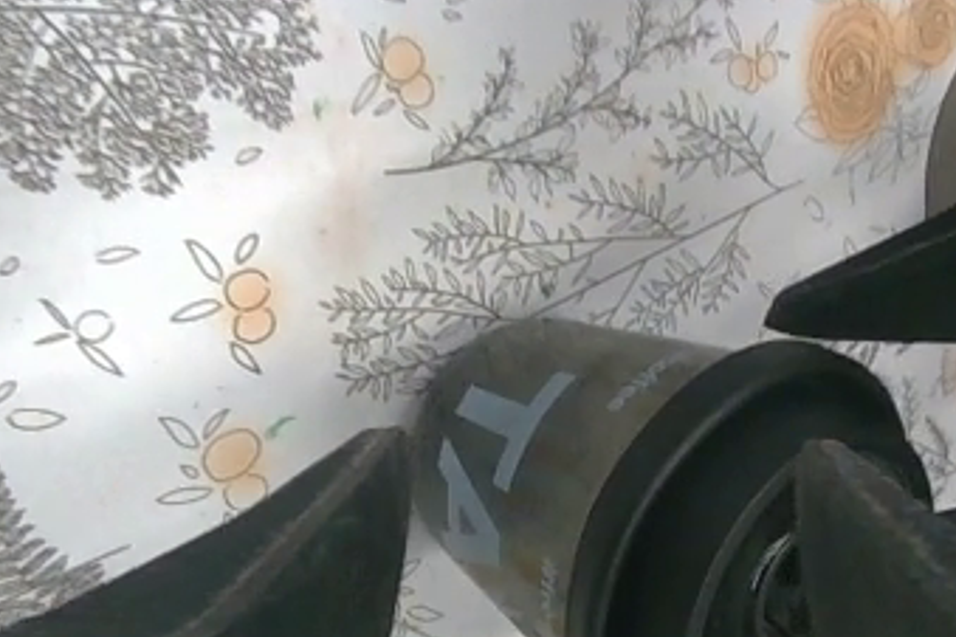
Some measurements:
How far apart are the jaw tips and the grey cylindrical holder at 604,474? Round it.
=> 5 centimetres
